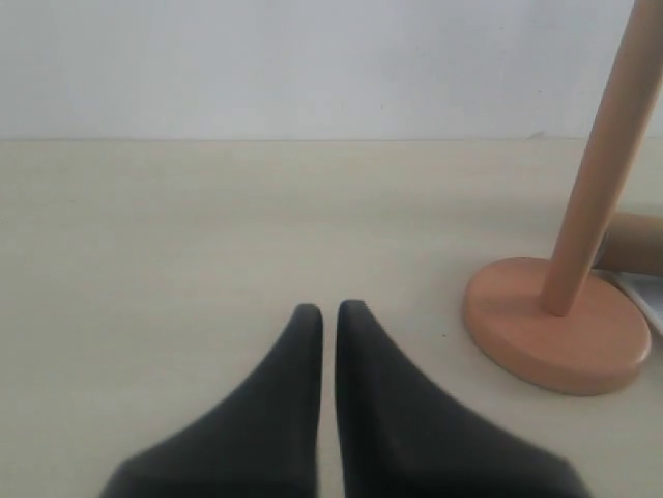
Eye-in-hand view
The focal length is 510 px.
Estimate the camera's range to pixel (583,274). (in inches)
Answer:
Somewhere near 13.6 in.
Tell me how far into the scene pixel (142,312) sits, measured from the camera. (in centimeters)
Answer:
The depth is 37.7 cm.
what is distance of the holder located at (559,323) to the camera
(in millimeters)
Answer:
It's roughly 357 mm from the lens.
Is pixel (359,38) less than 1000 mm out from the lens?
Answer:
yes
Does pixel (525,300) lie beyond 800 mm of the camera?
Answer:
no
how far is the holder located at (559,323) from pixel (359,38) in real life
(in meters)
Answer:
About 0.398 m, straight-line.
